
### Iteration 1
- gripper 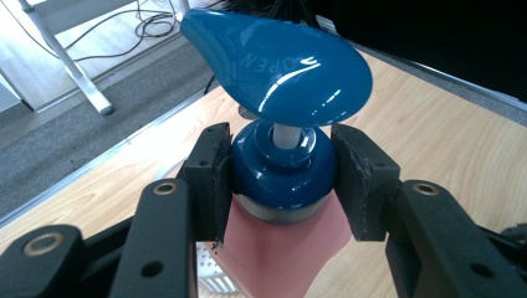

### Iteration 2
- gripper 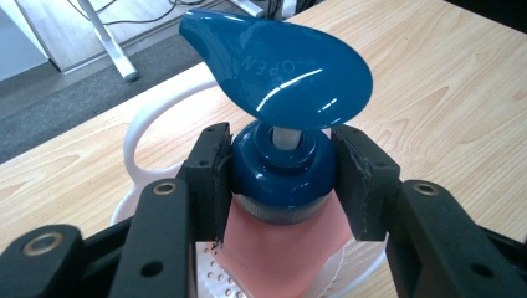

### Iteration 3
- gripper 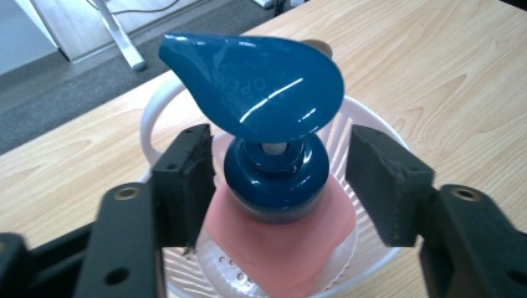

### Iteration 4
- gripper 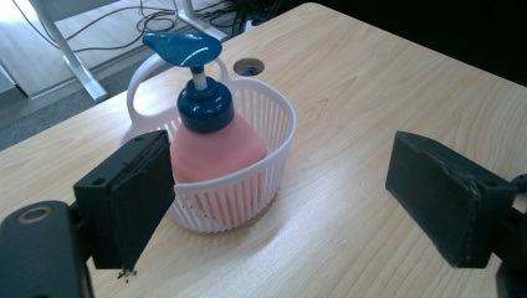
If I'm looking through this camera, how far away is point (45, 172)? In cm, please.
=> 30.5 centimetres
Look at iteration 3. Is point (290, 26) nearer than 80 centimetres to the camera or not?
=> Yes
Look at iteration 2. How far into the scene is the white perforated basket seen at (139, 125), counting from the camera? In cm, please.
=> 11.2 centimetres
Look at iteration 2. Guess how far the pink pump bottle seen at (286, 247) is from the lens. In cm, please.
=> 9.3 centimetres
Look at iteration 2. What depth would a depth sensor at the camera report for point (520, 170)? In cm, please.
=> 23.2 centimetres
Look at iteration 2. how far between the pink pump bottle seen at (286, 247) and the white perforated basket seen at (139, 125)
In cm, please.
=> 7.6 centimetres
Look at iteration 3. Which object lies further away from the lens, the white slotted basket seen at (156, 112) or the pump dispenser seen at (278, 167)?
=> The white slotted basket
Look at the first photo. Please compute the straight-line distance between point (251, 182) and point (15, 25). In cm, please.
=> 253.1 centimetres
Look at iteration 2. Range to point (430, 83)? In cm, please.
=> 29.4 centimetres
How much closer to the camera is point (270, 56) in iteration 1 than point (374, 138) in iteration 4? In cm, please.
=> 26.6 centimetres
